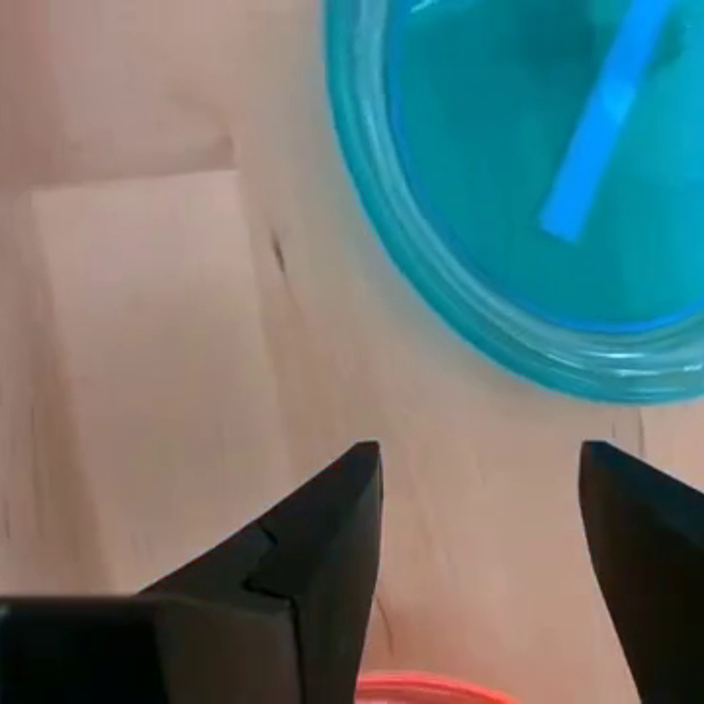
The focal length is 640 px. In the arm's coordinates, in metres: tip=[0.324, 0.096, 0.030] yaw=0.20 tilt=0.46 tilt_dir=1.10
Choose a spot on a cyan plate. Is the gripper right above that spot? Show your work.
Cyan plate: at (601, 178)
Spot straight below the gripper: (411, 426)
Error right in the image ≈ 0.052 m
Error up in the image ≈ 0.066 m
Image right, in the arm's axes = (cos(yaw), sin(yaw)) = (cos(0.20), sin(0.20)) = (0.980, 0.199)
Image up, in the arm's axes = (-sin(yaw), cos(yaw)) = (-0.199, 0.980)
Move = error right × image right + error up × image up = 0.052 × (0.980, 0.199) + 0.066 × (-0.199, 0.980) = (0.038, 0.075) m
Target = tip + move = (0.324, 0.096) + (0.038, 0.075) = (0.362, 0.171) m
Length of the move = √(0.038² + 0.075²) = 0.084 m
Lined up (within 0.02 m)? 0.084 ≥ 0.02, so no
